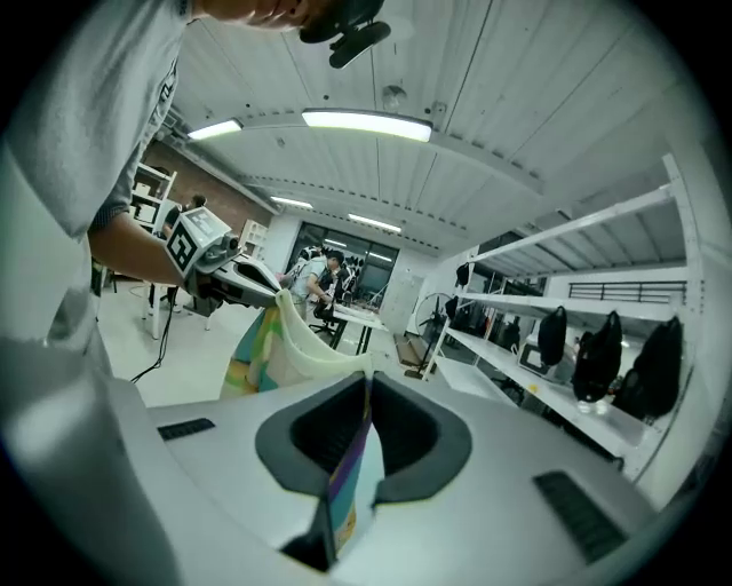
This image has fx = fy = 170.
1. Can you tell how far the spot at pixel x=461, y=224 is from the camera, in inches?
115.7 in
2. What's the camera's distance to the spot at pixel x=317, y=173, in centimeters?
273.7 cm
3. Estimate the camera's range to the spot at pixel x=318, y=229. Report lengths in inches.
202.1 in
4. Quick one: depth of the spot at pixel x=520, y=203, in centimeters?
159.8 cm
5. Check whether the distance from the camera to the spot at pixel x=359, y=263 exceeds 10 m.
nope
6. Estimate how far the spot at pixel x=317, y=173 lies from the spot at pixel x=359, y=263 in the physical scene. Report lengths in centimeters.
280.3 cm
